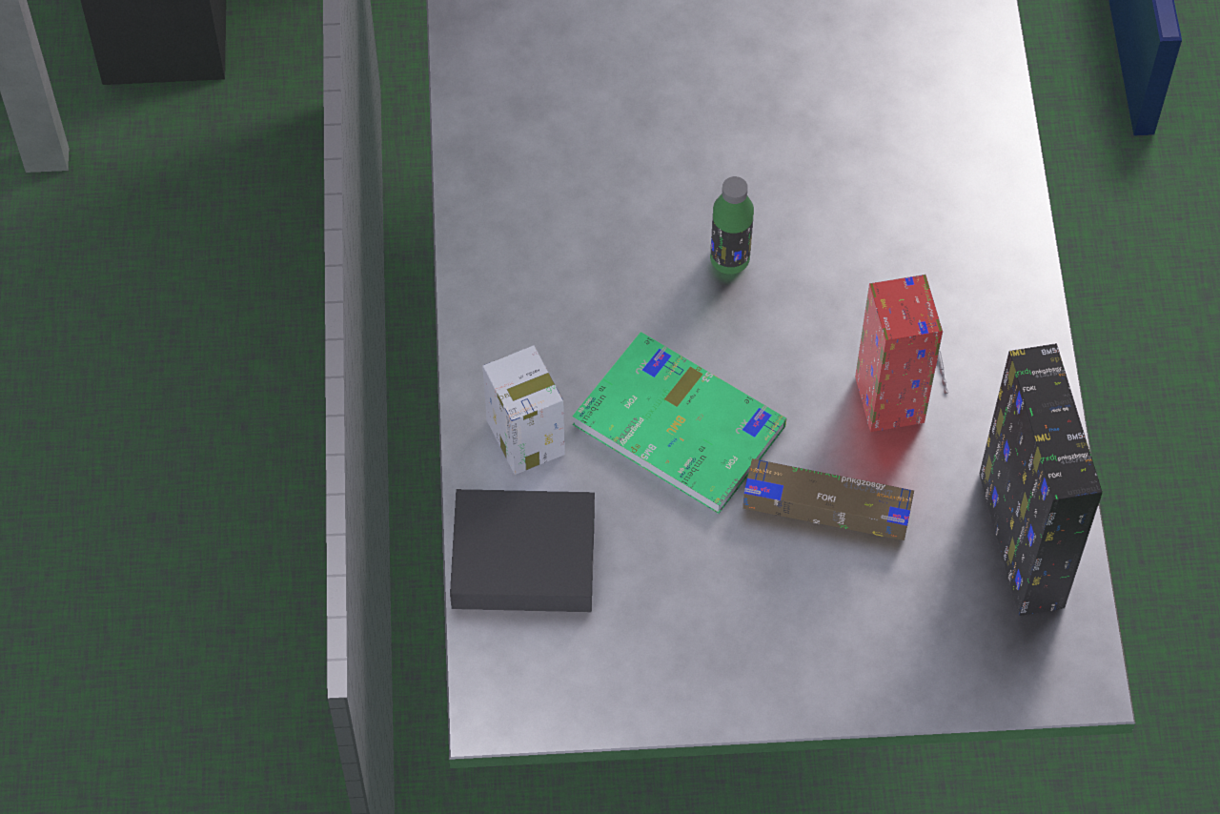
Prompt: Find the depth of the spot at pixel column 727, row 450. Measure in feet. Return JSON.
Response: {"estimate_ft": 10.6}

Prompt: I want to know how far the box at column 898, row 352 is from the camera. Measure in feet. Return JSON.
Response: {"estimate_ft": 10.2}

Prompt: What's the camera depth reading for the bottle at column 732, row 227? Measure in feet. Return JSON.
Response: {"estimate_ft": 10.8}

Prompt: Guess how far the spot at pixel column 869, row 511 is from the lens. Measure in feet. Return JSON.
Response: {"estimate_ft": 10.4}

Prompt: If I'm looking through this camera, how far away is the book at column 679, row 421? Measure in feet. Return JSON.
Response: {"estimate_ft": 10.7}

